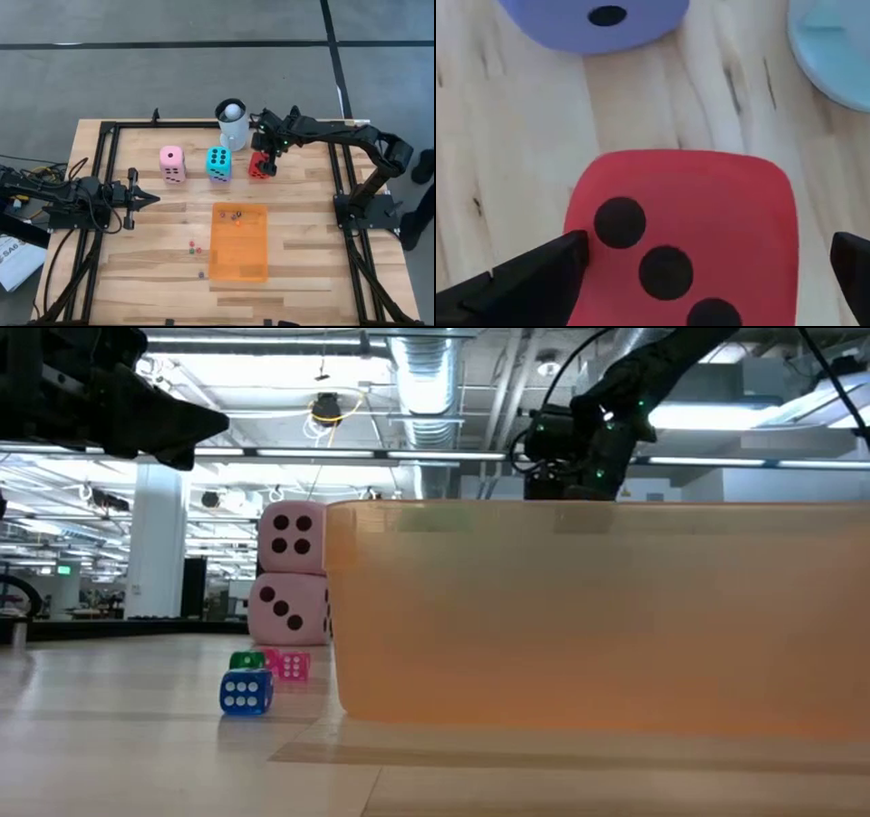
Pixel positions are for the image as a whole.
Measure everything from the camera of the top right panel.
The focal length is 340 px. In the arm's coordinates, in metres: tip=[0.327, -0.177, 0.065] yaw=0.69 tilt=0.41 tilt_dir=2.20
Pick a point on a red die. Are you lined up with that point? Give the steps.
Red die: at (684, 259)
Going straight down, the gripper lands at: (712, 244)
Error right in the image ~ -0.009 m
Error up in the image ~ -0.005 m
Image right, in the arm's axes = (cos(yaw), sin(yaw)) = (cos(0.69), sin(0.69)) = (0.771, 0.637)
Image up, in the arm's axes = (-sin(yaw), cos(yaw)) = (-0.637, 0.771)
Move = error right * image right + error up * image up = -0.009 * (0.771, 0.637) + (-0.005) * (-0.637, 0.771) = (-0.004, -0.010) m
Target = tip + move = (0.327, -0.177) + (-0.004, -0.010) = (0.323, -0.187) m
Length of the move = sqrt((-0.004)**2 + (-0.010)**2) = 0.011 m
Lined up (within 0.02 m)? 0.011 < 0.02, so yes
